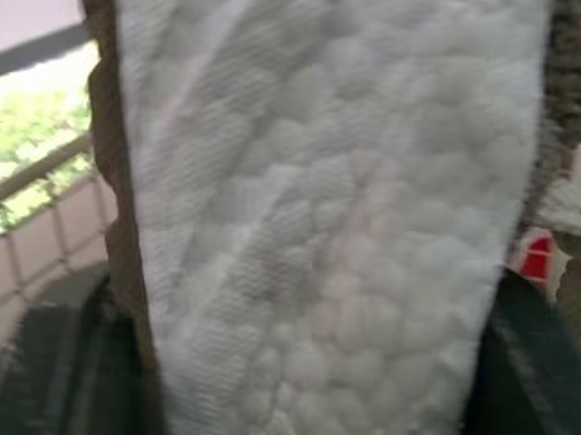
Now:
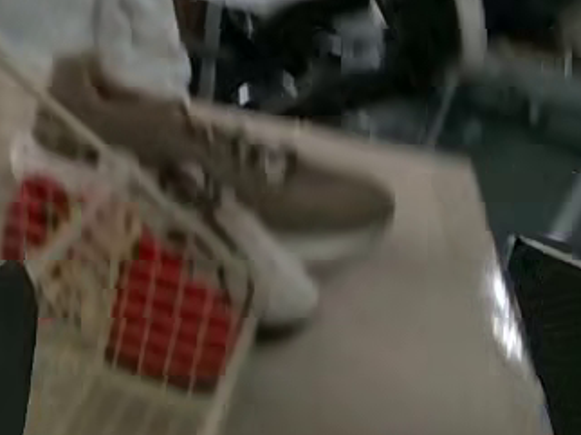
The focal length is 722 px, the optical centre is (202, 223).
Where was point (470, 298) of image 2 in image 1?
out of view
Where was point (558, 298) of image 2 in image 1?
on the gripper
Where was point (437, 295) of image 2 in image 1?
out of view
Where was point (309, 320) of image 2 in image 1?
out of view
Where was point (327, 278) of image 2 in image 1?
out of view
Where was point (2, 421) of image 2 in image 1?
on the gripper
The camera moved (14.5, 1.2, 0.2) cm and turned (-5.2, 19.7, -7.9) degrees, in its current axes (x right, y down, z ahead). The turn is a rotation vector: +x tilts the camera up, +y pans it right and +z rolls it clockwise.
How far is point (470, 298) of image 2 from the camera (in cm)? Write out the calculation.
Match in image 1: out of view, so can't triangulate
Depth by eye ≈ 48.3 cm
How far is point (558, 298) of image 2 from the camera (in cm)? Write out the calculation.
Match in image 1: it moves with the camera, so can't triangulate
Depth by eye ≈ 9.0 cm
